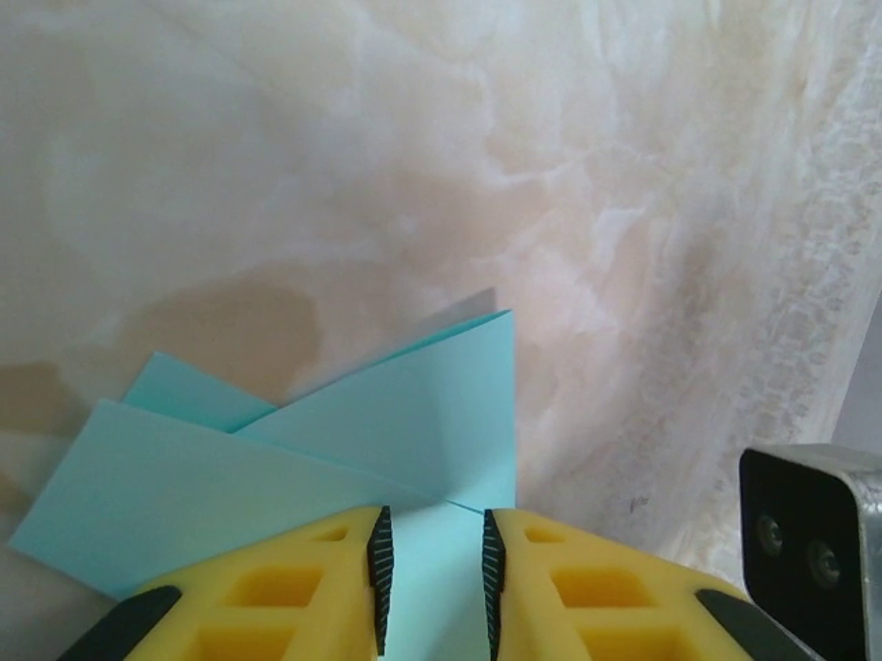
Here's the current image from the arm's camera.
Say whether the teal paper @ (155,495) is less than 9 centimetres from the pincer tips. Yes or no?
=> yes
